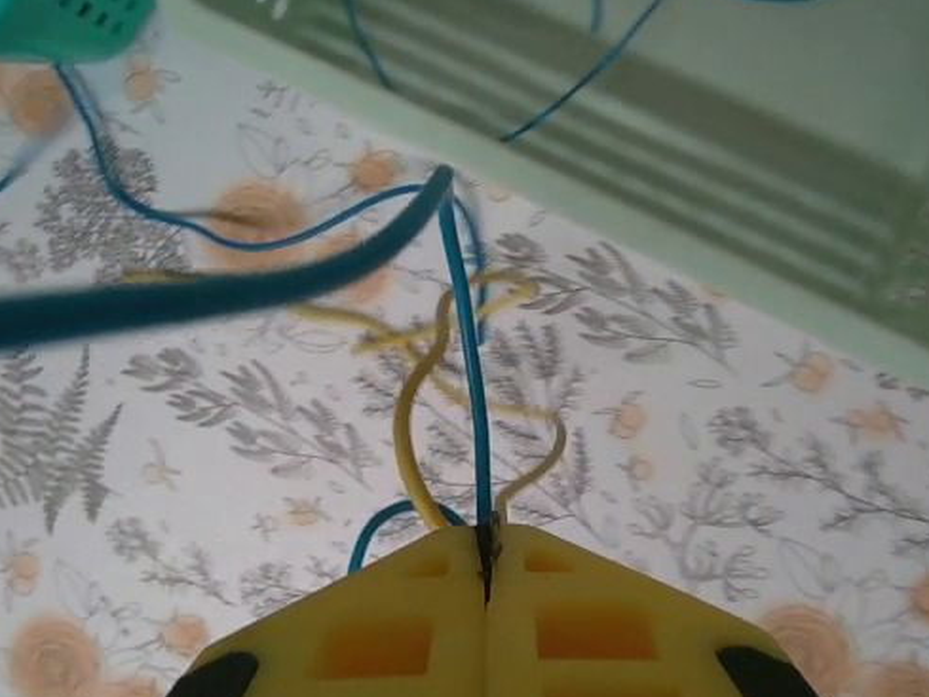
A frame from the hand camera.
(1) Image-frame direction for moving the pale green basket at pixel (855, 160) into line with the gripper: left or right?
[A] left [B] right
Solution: [A] left
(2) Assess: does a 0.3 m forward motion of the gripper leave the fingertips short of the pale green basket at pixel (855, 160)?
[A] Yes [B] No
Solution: [B] No
